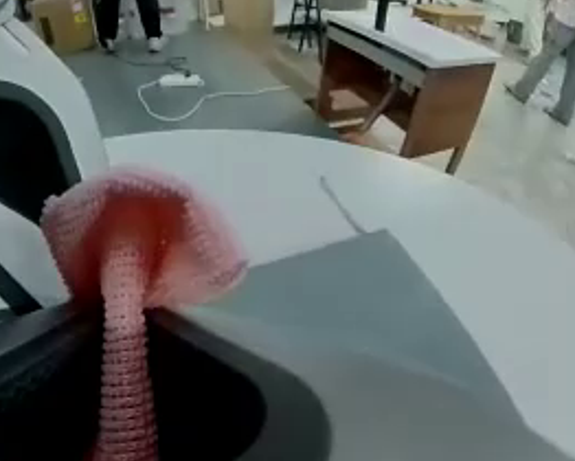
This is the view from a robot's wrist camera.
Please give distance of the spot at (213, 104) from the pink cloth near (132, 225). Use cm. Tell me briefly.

The distance separating the spot at (213, 104) and the pink cloth near (132, 225) is roughly 188.6 cm.

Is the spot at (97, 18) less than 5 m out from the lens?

yes

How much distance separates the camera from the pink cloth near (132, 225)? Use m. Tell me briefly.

The range from the camera to the pink cloth near (132, 225) is 0.082 m.

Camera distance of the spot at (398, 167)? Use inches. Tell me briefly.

The estimated depth of the spot at (398, 167) from the camera is 9.3 in.

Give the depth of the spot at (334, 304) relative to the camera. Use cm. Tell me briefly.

From the lens, the spot at (334, 304) is about 14.6 cm away.

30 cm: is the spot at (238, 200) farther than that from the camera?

no

